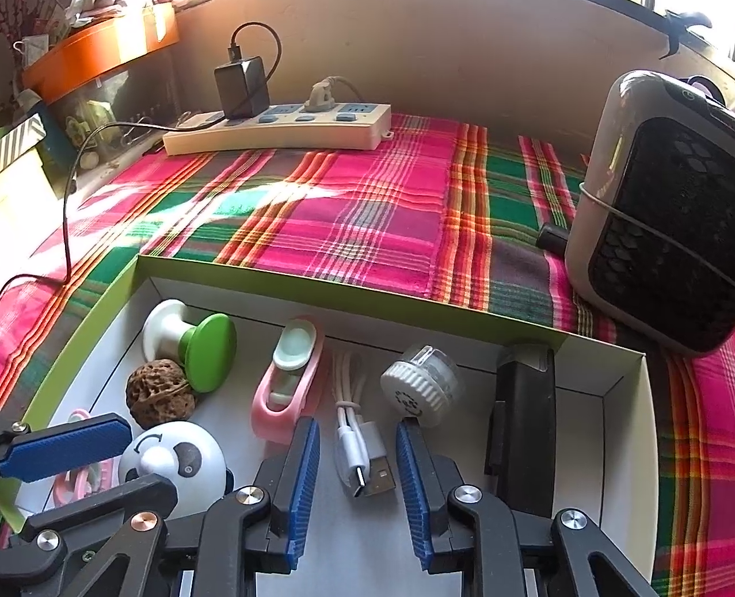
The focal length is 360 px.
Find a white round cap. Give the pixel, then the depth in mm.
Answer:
(420, 382), 112 mm

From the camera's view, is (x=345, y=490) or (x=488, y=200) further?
(x=488, y=200)

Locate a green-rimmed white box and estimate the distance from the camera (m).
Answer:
[472,314], 0.124 m

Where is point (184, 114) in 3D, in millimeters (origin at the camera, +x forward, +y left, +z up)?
(485, 301, 322)

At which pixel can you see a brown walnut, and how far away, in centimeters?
(159,393), 11.3 centimeters

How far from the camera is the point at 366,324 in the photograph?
0.469ft

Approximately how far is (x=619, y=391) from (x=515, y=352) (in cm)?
5.4

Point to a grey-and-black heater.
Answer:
[679,211]

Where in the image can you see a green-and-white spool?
(193, 341)

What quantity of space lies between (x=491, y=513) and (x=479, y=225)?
0.612 feet

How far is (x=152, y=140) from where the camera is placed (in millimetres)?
414

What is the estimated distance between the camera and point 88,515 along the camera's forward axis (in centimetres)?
6.2

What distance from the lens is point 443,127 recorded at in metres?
0.346

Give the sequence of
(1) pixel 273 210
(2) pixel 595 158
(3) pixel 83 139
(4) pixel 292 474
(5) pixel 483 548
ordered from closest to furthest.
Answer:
(5) pixel 483 548 < (4) pixel 292 474 < (2) pixel 595 158 < (1) pixel 273 210 < (3) pixel 83 139

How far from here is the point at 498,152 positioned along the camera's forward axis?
30.7 cm

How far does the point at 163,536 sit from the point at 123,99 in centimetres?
55.9

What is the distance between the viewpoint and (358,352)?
148mm

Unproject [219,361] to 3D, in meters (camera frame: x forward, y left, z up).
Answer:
(0.135, 0.061, -0.025)

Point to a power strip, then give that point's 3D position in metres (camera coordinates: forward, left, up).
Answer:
(282, 127), at (0.303, 0.078, 0.164)

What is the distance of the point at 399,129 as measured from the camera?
0.340 meters

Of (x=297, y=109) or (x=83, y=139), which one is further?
(x=83, y=139)

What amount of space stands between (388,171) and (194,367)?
0.215m

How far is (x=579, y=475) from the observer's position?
0.109m
